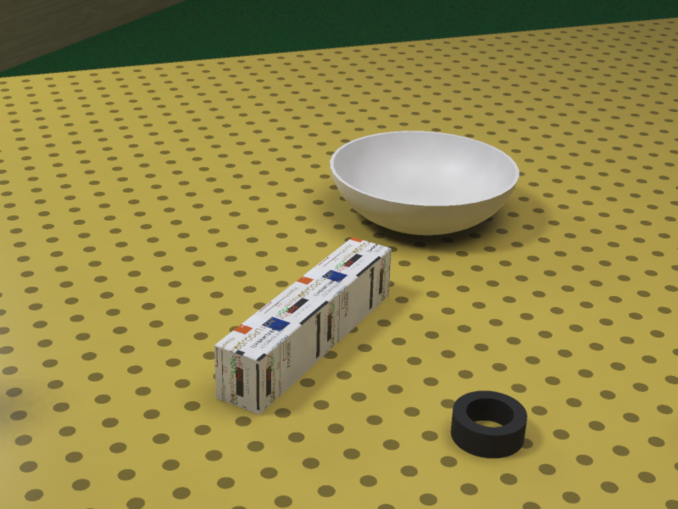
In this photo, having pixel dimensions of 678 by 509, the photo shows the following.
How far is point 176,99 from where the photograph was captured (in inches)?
50.02

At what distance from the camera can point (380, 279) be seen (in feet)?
2.744

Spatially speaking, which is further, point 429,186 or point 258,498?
point 429,186

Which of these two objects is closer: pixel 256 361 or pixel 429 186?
pixel 256 361

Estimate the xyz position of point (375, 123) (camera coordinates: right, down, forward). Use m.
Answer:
(0.042, -0.154, 1.217)

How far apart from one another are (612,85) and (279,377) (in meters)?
0.817

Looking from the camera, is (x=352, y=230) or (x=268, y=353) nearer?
(x=268, y=353)

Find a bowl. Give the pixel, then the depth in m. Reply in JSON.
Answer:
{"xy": [423, 180], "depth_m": 1.045}

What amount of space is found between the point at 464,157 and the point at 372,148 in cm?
9.3

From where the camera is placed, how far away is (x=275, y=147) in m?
1.144

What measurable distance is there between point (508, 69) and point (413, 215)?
57.8cm

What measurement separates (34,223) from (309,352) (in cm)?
34.8

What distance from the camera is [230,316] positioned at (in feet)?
2.717

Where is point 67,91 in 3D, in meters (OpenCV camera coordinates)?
(-0.338, -0.203, 1.287)

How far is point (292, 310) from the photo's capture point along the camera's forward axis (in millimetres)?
750

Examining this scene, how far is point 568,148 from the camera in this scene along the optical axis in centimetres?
116.5

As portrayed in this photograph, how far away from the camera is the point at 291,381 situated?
29.27 inches

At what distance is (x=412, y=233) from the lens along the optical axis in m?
0.945
